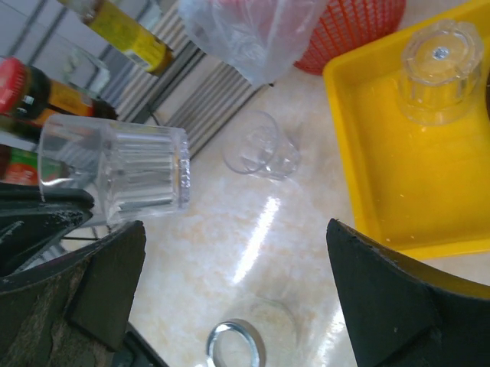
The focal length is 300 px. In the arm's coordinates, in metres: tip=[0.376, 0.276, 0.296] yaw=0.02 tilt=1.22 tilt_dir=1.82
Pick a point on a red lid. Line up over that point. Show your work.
Red lid: pixel (12, 70)
Going straight down, the gripper lands at: (354, 255)
Offset right in the picture ~ -0.284 m
Offset up in the picture ~ 0.192 m
Picture right, in the arm's axes = (cos(yaw), sin(yaw)) = (cos(0.02), sin(0.02)) = (1.000, 0.020)
Picture up, in the arm's axes = (-sin(yaw), cos(yaw)) = (-0.020, 1.000)
Move = offset right * picture right + offset up * picture up = -0.284 * (1.000, 0.020) + 0.192 * (-0.020, 1.000) = (-0.288, 0.186) m
New position = tip + move = (0.376, 0.276) + (-0.288, 0.186) = (0.088, 0.462) m
Distance to move = sqrt((-0.288)**2 + 0.186**2) = 0.343 m
Already lined up (within 0.02 m)? 0.343 >= 0.02, so no
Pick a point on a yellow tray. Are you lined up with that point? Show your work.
Yellow tray: pixel (419, 179)
Going straight down, the gripper lands at: (354, 255)
Offset right in the picture ~ 0.083 m
Offset up in the picture ~ 0.084 m
Picture right, in the arm's axes = (cos(yaw), sin(yaw)) = (cos(0.02), sin(0.02)) = (1.000, 0.020)
Picture up, in the arm's axes = (-sin(yaw), cos(yaw)) = (-0.020, 1.000)
Move = offset right * picture right + offset up * picture up = 0.083 * (1.000, 0.020) + 0.084 * (-0.020, 1.000) = (0.081, 0.086) m
New position = tip + move = (0.376, 0.276) + (0.081, 0.086) = (0.457, 0.362) m
Distance to move = sqrt(0.081**2 + 0.086**2) = 0.118 m
Lined up (within 0.02 m)? 0.118 >= 0.02, so no
